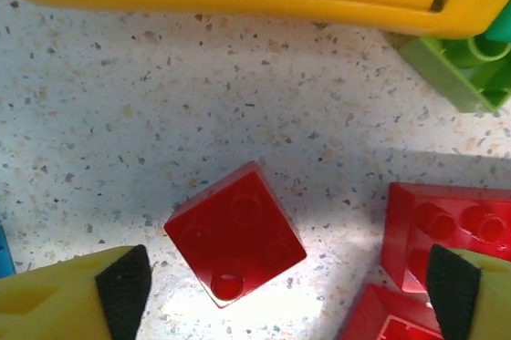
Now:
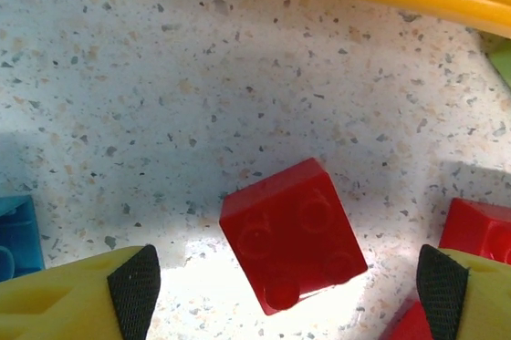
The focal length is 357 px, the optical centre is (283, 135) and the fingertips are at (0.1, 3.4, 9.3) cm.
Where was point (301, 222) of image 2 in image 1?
[233, 218]
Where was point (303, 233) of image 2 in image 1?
[239, 229]
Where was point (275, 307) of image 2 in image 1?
[223, 299]
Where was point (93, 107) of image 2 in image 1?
[49, 140]
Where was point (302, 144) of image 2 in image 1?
[241, 150]
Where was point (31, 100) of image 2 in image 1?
out of view
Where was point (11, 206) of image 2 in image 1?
out of view
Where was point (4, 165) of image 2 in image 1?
out of view
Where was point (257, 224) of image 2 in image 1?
[195, 225]
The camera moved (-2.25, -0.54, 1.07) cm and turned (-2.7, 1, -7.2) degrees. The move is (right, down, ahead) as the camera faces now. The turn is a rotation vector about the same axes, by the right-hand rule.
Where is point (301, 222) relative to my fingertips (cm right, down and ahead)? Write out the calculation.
In image 1: (233, 218)
Lens distortion: small
Corrected for the turn = (233, 218) rotated by (2.7, -1, 7.2) degrees = (218, 193)
Shift in x = 218 - 301 = -83 px
Pixels from centre = 218 - 283 = -65 px
Depth = (focal length * move right - pixels from centre * move ahead) / shift = (357 * (-2.25) - (-65) * 1.07) / (-83) = (-803.25 - (-69.55)) / (-83) = -733.7 / (-83) = 8.8 cm
Right of the camera = (x - centre x) * depth / focal length = (301 - 283) * 8.8 / 357 = 0.4 cm
Down from the camera = (y - centre y) * depth / focal length = (222 - 135) * 8.8 / 357 = 2.1 cm
From the fingertips = (right, down, depth) - fingertips = (0.4, 2.1, 8.8) - (0.1, 3.4, 9.3) = (0.3, -1.3, -0.5) cm
Between the fingers? maybe
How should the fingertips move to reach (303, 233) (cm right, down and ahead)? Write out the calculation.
In image 1: (239, 229)
Lens distortion: small
Corrected for the turn = (239, 229) rotated by (2.7, -1, 7.2) degrees = (223, 205)
Shift in x = 223 - 303 = -80 px
Pixels from centre = 223 - 283 = -60 px
Depth = (focal length * move right - pixels from centre * move ahead) / shift = (357 * (-2.25) - (-60) * 1.07) / (-80) = (-803.25 - (-64.2)) / (-80) = -739.05 / (-80) = 9.2 cm
Right of the camera = (x - centre x) * depth / focal length = (303 - 283) * 9.2 / 357 = 0.5 cm
Down from the camera = (y - centre y) * depth / focal length = (233 - 135) * 9.2 / 357 = 2.5 cm
From the fingertips = (right, down, depth) - fingertips = (0.5, 2.5, 9.2) - (0.1, 3.4, 9.3) = (0.4, -0.9, -0.1) cm
Between the fingers? yes
